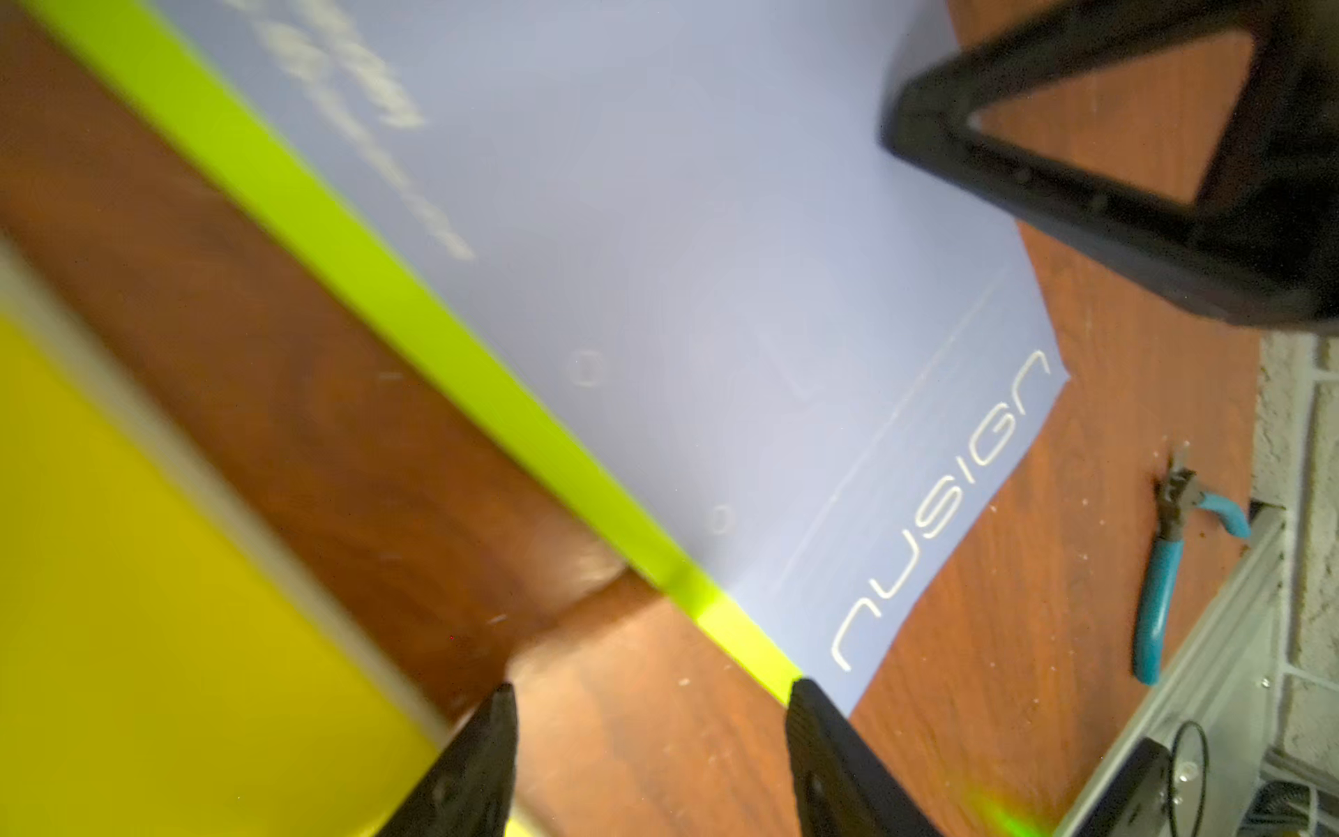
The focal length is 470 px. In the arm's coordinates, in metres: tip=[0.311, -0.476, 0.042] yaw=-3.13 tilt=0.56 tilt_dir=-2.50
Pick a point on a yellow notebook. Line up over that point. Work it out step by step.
Yellow notebook: at (146, 580)
Going straight down, the gripper lands at: (625, 640)
Offset right in the image ≈ -0.079 m
Offset up in the image ≈ 0.033 m
Image right, in the arm's axes = (cos(yaw), sin(yaw)) = (cos(-3.13), sin(-3.13)) = (-1.000, -0.012)
Image up, in the arm's axes = (-sin(yaw), cos(yaw)) = (0.012, -1.000)
Move = offset right * image right + offset up * image up = -0.079 * (-1.000, -0.012) + 0.033 * (0.012, -1.000) = (0.079, -0.032) m
Target = tip + move = (0.311, -0.476) + (0.079, -0.032) = (0.390, -0.508) m
Length of the move = sqrt(0.079^2 + (-0.032)^2) = 0.085 m
Lined up to begin with (within 0.02 m)? 0.085 >= 0.02, so no
